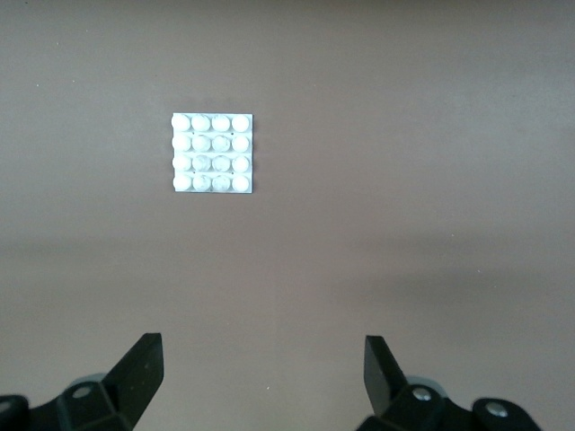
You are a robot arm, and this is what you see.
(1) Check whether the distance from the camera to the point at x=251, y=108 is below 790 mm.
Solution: Yes.
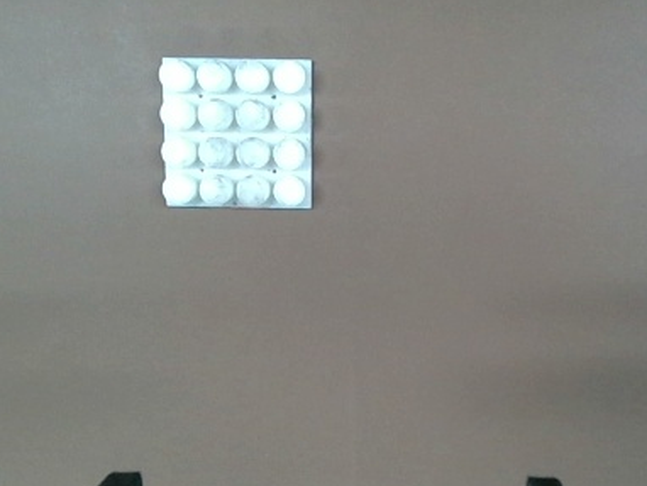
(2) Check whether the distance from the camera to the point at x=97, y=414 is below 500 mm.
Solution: No.
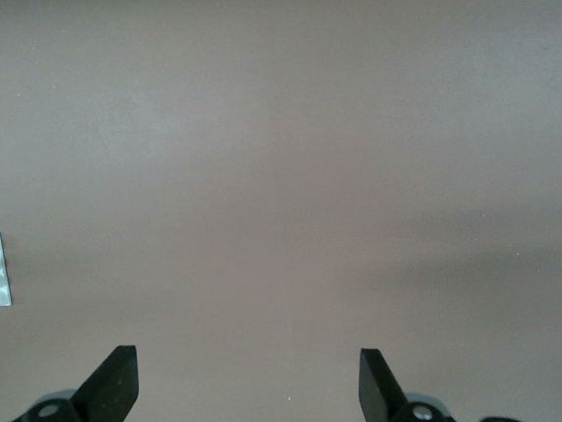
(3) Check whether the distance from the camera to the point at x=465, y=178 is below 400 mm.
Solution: No.
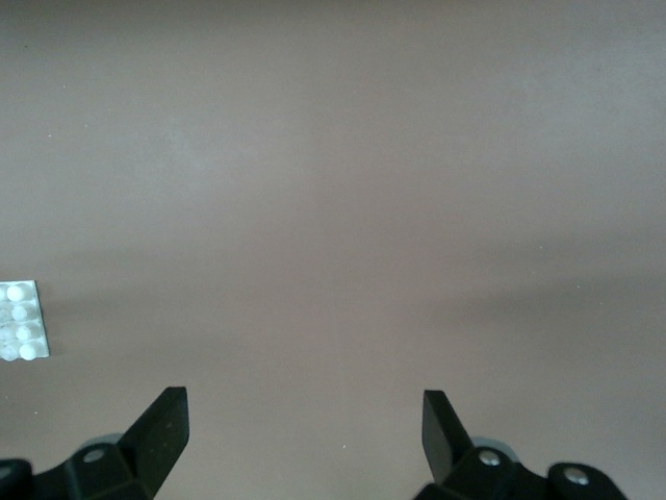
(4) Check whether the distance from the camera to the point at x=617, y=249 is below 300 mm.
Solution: No.
